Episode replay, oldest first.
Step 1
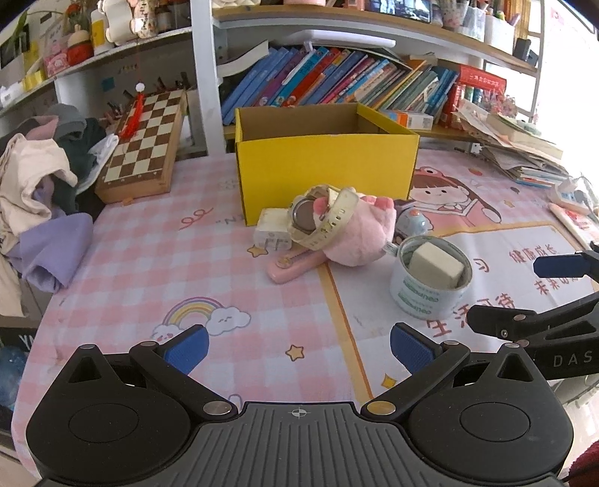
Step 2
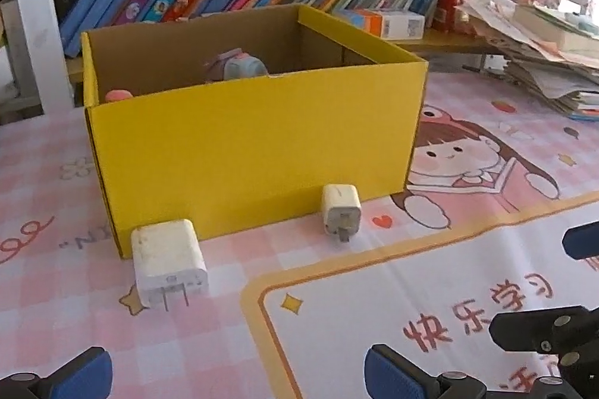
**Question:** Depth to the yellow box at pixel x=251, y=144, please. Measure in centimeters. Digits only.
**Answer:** 28.1

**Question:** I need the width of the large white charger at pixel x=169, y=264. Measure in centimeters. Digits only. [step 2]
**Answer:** 4.3

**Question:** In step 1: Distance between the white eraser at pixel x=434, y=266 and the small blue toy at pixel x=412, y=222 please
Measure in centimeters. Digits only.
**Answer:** 8.0

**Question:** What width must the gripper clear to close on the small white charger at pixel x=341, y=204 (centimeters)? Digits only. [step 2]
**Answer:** 2.9

